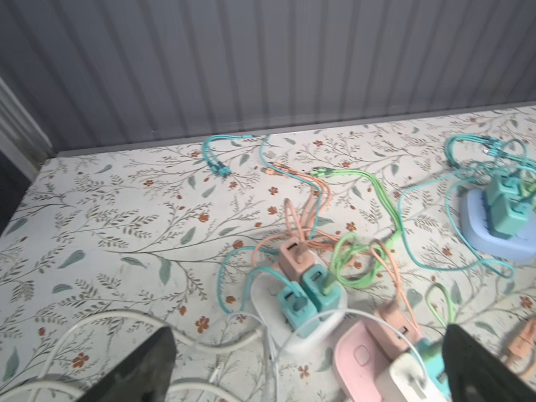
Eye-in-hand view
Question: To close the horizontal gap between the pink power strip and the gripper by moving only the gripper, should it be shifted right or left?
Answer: right

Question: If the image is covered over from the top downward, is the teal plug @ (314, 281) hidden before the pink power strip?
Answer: yes

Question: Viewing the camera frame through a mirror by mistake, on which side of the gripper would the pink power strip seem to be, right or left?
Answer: left

